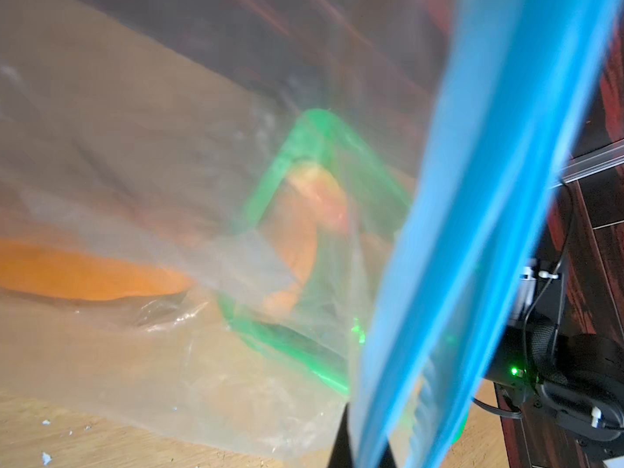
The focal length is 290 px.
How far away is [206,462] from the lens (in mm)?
266

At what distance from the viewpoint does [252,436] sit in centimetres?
29.2

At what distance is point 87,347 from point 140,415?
6.4 centimetres

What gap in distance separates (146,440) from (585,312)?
755mm

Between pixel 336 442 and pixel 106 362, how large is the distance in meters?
0.240

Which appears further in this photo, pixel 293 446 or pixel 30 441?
pixel 293 446

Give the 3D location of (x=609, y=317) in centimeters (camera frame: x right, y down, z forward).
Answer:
(59.4, 15.5, 49.7)

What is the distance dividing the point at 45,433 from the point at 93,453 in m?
0.032

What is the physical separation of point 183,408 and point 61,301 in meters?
0.121

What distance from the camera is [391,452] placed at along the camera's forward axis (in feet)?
0.232

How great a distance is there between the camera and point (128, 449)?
24.0 cm

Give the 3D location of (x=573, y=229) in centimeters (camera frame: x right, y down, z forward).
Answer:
(57.5, -1.0, 56.9)

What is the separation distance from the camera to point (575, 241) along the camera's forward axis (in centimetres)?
56.4

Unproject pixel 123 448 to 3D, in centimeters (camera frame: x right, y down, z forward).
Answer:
(-14.0, 15.3, 23.9)

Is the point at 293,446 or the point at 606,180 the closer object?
the point at 293,446

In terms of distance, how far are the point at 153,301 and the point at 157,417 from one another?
8.9cm

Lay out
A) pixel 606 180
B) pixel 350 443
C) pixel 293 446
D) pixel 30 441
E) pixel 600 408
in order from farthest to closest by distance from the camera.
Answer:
pixel 606 180 → pixel 293 446 → pixel 30 441 → pixel 600 408 → pixel 350 443

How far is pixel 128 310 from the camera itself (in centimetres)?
25.9

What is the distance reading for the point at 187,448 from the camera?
0.262 m

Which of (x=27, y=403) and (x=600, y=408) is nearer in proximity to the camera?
(x=600, y=408)

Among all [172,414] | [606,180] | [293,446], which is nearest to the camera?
[172,414]

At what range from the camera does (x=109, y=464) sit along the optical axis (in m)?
0.232

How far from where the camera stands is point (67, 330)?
0.241m
